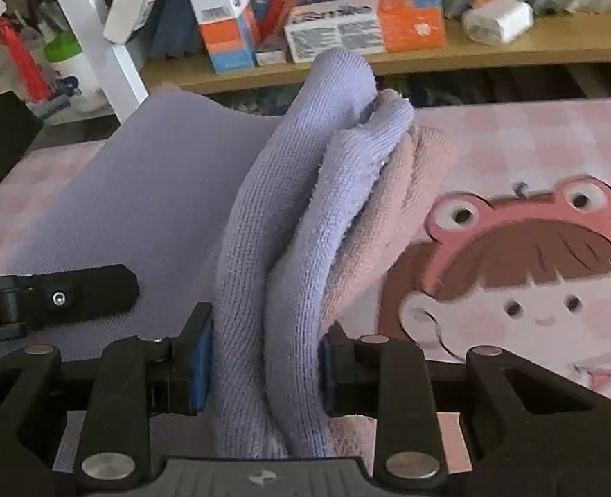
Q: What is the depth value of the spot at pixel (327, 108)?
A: ~13.9 centimeters.
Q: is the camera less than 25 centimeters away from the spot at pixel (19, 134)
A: No.
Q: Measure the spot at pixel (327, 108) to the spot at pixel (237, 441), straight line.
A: ~8.9 centimeters.
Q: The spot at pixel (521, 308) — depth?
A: ~28.5 centimeters.
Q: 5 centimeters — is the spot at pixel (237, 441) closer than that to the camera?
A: No.
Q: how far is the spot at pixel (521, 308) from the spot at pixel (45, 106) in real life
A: ~65.9 centimeters.
